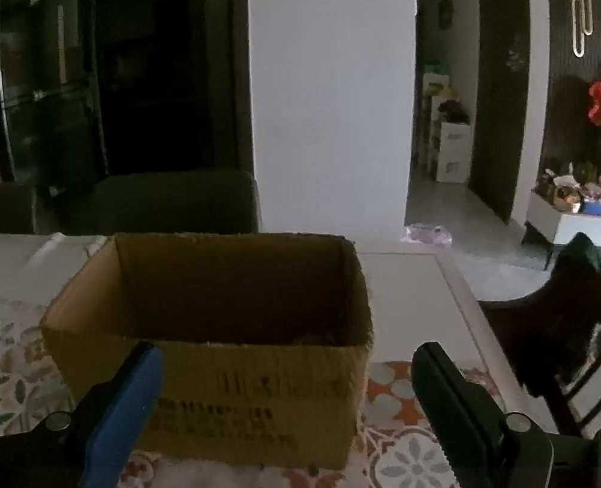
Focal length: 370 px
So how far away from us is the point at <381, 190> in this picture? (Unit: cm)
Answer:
140.5
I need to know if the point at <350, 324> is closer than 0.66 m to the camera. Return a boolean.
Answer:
true
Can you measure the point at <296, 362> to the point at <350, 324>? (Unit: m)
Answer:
0.093
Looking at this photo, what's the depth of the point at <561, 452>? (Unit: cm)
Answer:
6.5
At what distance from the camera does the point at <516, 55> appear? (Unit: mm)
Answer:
2151
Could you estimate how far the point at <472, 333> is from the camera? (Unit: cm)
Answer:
42.4
